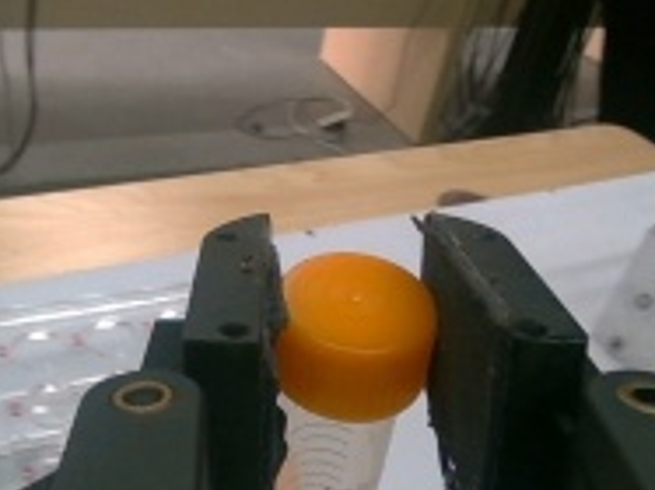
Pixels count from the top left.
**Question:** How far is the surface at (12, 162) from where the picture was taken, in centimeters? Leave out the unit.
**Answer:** 165.3

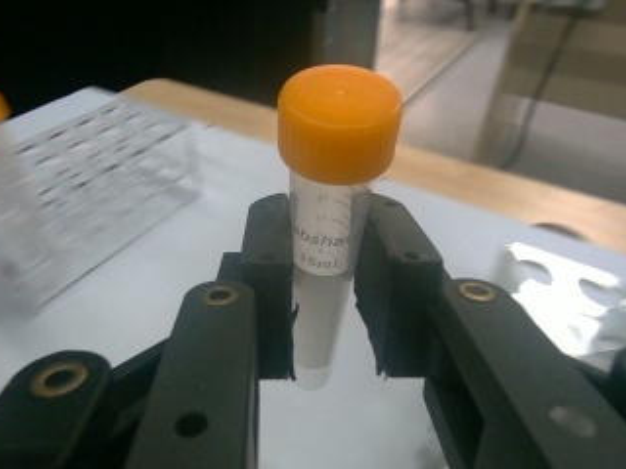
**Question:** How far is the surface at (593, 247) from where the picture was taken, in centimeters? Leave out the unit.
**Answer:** 32.6

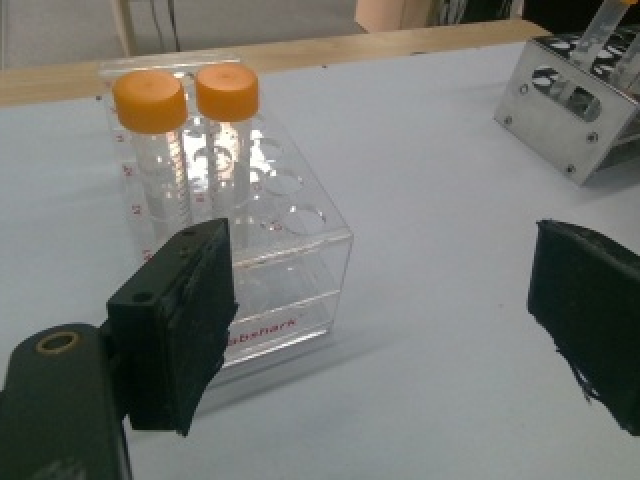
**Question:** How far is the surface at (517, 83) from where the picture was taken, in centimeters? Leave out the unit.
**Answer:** 35.3

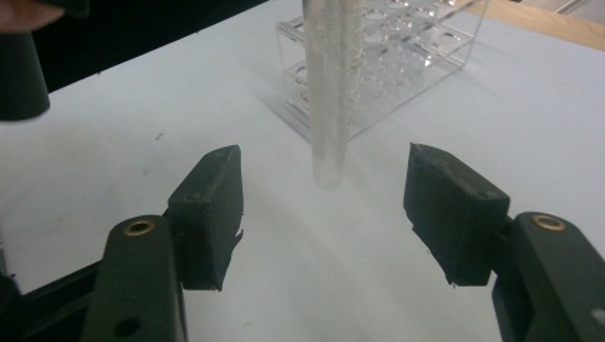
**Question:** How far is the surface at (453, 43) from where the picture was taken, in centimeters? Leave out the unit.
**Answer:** 31.7

